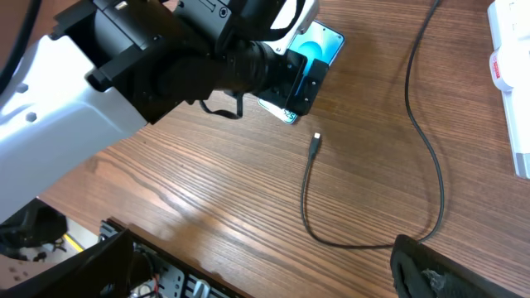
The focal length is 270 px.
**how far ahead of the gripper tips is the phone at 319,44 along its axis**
34.2 centimeters.

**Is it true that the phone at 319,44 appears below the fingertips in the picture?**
No.

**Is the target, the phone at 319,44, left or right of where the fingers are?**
Right.

